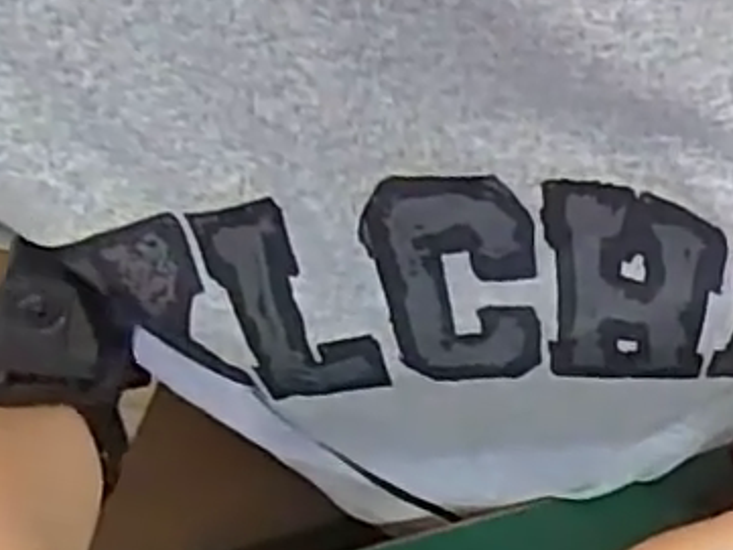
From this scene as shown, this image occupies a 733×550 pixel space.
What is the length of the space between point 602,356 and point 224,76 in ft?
0.41

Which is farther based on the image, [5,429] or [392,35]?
[5,429]

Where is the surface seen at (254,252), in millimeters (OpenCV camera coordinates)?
(-27, -5, 287)

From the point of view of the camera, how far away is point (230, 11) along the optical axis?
24.1 centimetres

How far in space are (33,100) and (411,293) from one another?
0.321 feet

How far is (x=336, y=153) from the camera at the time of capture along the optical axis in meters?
0.27

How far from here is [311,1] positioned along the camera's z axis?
0.24m

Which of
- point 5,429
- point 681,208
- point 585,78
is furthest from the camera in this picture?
point 5,429

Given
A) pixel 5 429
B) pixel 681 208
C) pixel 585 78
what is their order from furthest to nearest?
1. pixel 5 429
2. pixel 681 208
3. pixel 585 78

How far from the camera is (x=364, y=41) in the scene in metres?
0.24

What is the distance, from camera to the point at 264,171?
0.893 feet

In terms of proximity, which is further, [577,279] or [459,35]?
[577,279]

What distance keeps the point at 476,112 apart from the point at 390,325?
0.07 meters

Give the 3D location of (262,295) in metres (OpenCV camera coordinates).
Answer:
(-0.025, 0.005, 0.296)

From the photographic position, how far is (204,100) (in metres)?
0.26

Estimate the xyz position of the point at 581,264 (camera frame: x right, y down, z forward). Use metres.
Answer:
(0.053, -0.003, 0.283)

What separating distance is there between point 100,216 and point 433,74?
89 millimetres

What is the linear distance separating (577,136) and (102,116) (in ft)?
0.34

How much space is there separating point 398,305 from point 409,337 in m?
0.01

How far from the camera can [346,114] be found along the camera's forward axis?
10.20 inches

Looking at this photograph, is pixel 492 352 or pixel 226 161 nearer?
pixel 226 161

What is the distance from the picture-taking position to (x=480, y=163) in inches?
10.51

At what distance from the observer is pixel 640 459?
0.39 metres
